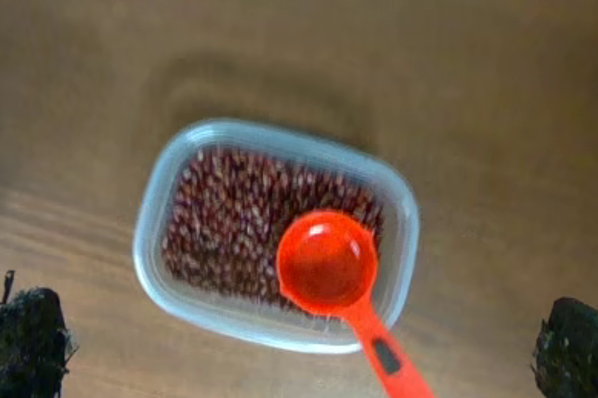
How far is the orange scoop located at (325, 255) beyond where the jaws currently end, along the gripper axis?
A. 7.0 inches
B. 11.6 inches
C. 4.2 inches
A.
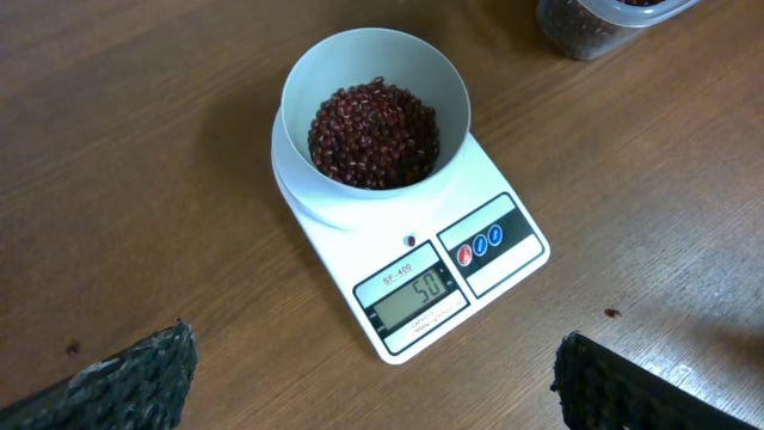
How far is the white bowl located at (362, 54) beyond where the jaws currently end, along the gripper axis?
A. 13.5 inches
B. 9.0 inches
B.
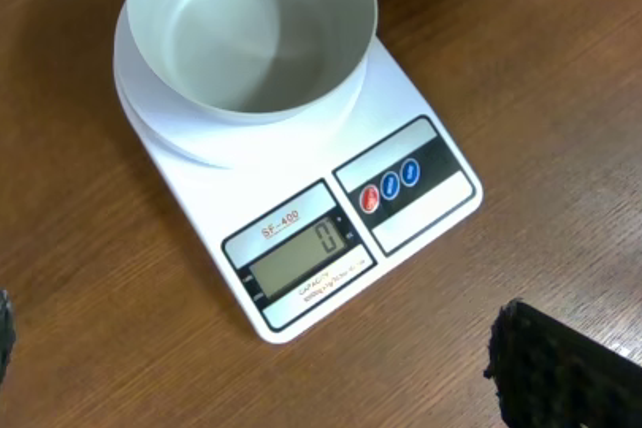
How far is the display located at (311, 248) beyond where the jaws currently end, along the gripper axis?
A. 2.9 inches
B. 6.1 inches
B.
